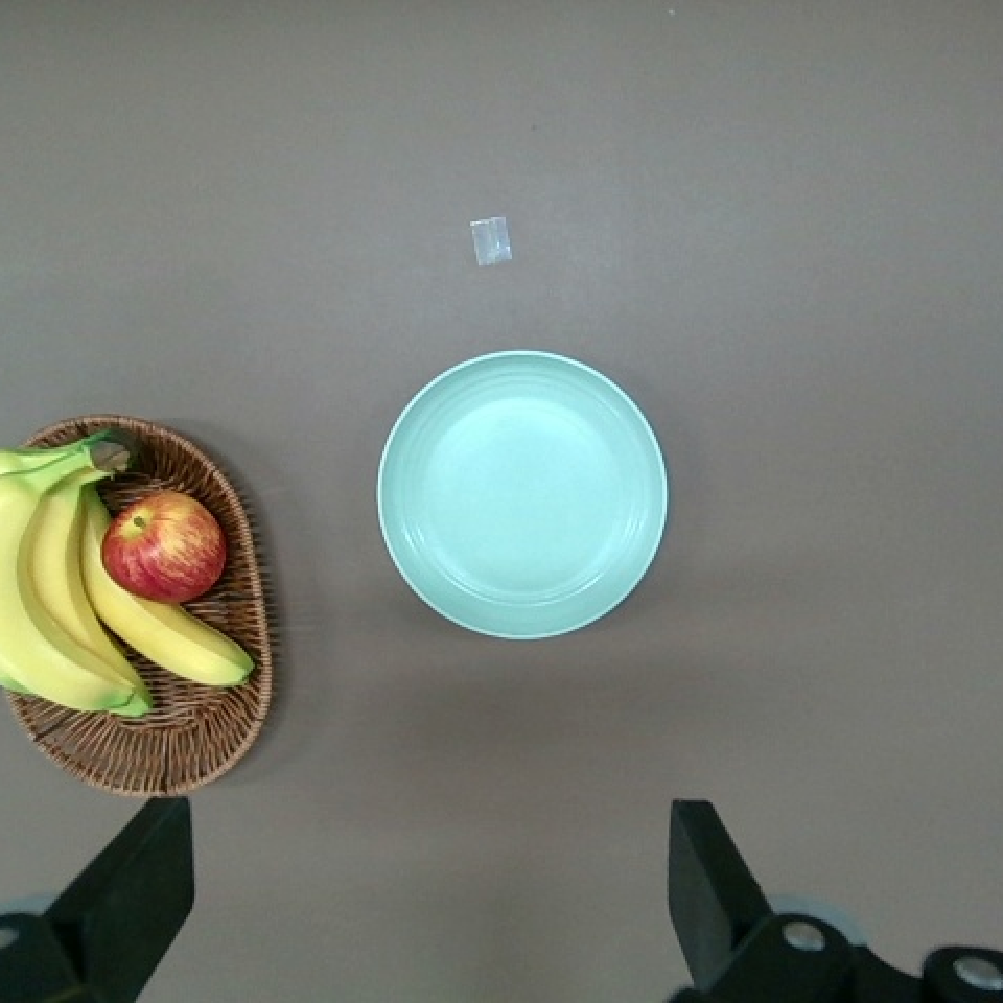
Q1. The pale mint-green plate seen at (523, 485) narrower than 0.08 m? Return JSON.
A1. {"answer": false}

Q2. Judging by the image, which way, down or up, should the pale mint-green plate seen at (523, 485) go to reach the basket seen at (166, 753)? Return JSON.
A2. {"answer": "down"}

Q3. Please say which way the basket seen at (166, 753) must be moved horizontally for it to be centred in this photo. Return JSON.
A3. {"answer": "right"}

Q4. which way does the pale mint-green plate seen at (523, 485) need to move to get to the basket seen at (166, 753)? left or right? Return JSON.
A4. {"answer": "left"}

